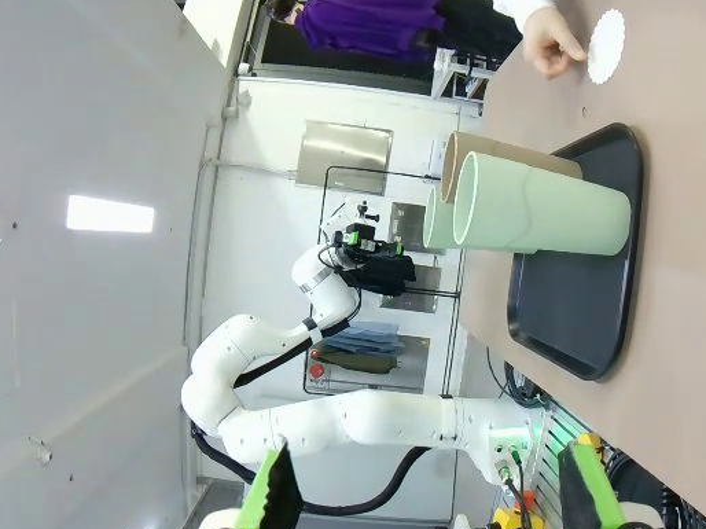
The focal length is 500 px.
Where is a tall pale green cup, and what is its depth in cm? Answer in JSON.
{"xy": [513, 205], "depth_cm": 41.6}
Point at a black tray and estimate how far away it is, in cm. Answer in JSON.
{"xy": [567, 298], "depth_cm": 57.0}
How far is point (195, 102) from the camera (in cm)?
332.0
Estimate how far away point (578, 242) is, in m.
0.447
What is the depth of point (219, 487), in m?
4.312
